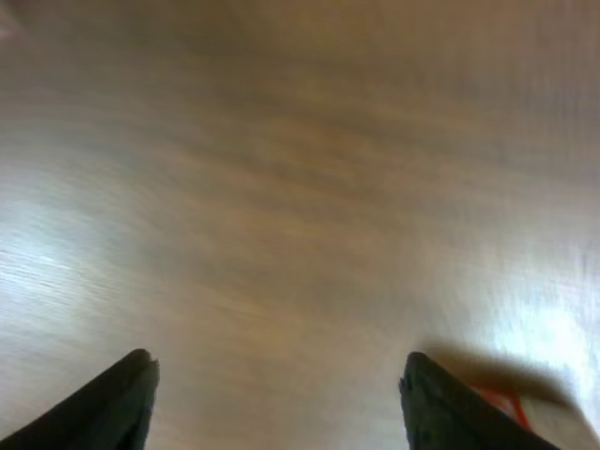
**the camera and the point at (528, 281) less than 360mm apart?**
Yep

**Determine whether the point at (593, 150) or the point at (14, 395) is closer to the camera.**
The point at (593, 150)

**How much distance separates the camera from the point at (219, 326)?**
194mm

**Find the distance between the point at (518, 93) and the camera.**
143mm

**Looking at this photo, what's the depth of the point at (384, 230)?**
166mm

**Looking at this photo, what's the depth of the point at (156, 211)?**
176mm

